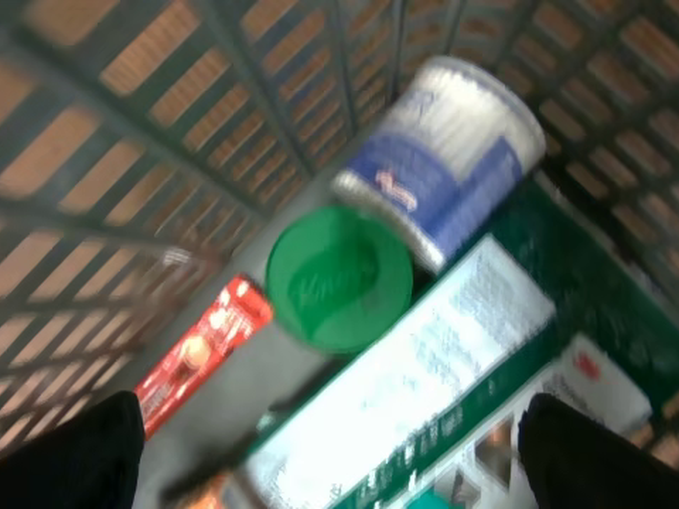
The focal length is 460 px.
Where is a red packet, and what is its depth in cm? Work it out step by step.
Location: (236, 316)
Opposite edges: (180, 341), (211, 374)
Apparent size = sqrt((211 - 180)^2 + (374 - 341)^2) = 45 px
True size: about 2.8 cm
Depth = focal length * true size / apparent size = 460 * 2.8 / 45 = 28.6 cm
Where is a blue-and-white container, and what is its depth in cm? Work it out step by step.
Location: (444, 157)
Opposite edges: (390, 222), (503, 85)
Apparent size = sqrt((503 - 390)^2 + (222 - 85)^2) = 178 px
True size: about 8.2 cm
Depth = focal length * true size / apparent size = 460 * 8.2 / 178 = 21.2 cm
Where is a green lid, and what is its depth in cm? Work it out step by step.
Location: (338, 283)
Opposite edges: (284, 231), (391, 326)
Apparent size = sqrt((391 - 284)^2 + (326 - 231)^2) = 143 px
True size: about 6.4 cm
Depth = focal length * true size / apparent size = 460 * 6.4 / 143 = 20.6 cm
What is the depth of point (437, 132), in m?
0.213
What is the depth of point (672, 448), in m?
0.231
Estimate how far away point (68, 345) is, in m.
0.201
